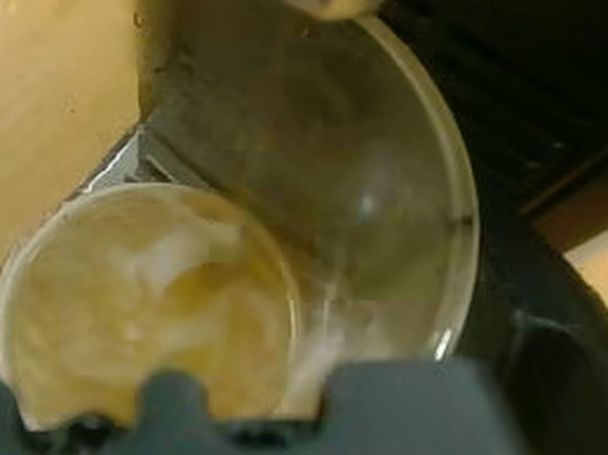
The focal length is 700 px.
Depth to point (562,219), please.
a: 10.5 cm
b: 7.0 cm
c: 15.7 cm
a
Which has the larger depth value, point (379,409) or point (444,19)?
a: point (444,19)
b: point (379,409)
a
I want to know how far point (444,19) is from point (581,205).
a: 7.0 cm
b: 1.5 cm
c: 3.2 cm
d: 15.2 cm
c
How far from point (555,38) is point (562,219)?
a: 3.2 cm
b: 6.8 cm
a
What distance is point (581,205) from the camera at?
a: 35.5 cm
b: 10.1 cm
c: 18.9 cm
b
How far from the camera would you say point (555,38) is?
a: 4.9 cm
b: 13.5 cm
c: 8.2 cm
c
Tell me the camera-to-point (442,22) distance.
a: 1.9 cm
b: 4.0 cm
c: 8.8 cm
c
